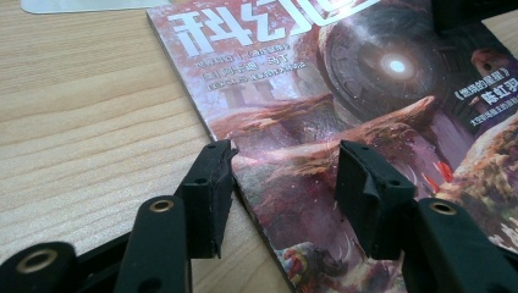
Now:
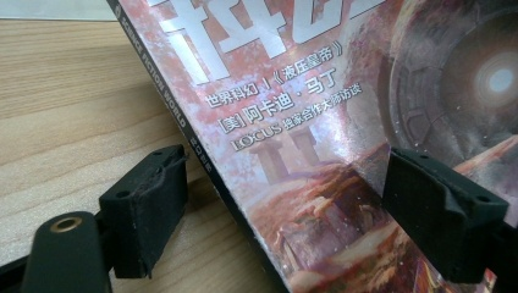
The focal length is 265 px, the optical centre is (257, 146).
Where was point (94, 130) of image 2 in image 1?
[143, 85]
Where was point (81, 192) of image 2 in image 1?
[131, 127]
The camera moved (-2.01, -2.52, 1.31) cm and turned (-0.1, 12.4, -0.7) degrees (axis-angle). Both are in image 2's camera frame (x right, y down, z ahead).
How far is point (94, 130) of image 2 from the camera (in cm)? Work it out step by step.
Same point in image 1: (143, 85)
Lens distortion: small
With the camera's turn undone = (143, 85) rotated by (0.1, -12.4, 0.7) degrees = (68, 75)
Disparity in y = 75 - 130 = -55 px
Pixels from centre = 75 - 146 = -71 px
Depth = (focal length · move down - pixels from centre · move ahead) / disparity = (265 · (-2.52) - (-71) · 1.31) / (-55) = (-667.8 - (-93.01)) / (-55) = -574.79 / (-55) = 10.5 cm
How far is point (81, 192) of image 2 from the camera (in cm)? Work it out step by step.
Same point in image 1: (131, 127)
Lens distortion: small
With the camera's turn undone = (131, 127) rotated by (0.1, -12.4, 0.7) degrees = (51, 122)
Disparity in y = 122 - 192 = -70 px
Pixels from centre = 122 - 146 = -24 px
Depth = (focal length · move down - pixels from centre · move ahead) / disparity = (265 · (-2.52) - (-24) · 1.31) / (-70) = (-667.8 - (-31.44)) / (-70) = -636.36 / (-70) = 9.1 cm
